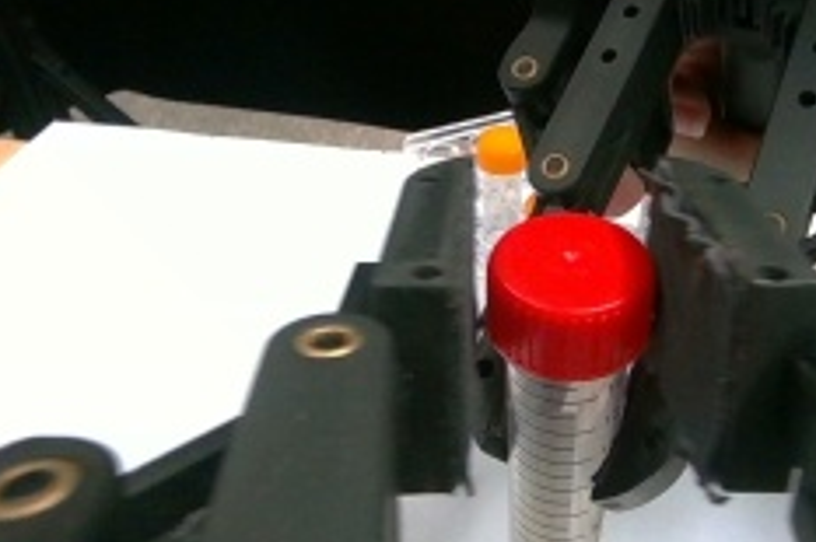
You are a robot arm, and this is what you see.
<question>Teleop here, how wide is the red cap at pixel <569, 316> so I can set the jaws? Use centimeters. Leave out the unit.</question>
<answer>1.9</answer>
